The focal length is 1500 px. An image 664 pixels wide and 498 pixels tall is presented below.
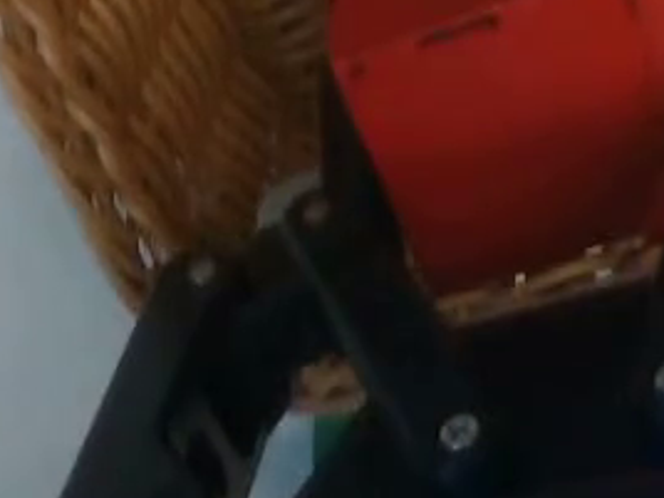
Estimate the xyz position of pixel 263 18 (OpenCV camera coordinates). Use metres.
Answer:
(-0.014, -0.047, 0.309)

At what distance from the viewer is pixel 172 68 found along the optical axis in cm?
28.9

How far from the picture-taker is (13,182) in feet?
1.150

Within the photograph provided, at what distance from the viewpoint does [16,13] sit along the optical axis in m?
0.253

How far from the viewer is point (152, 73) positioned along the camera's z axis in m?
0.284

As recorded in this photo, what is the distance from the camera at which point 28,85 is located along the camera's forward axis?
10.17 inches

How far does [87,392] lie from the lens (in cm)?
38.6

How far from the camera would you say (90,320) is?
373 millimetres

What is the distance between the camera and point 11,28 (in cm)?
25.4

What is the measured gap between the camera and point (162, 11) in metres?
0.288
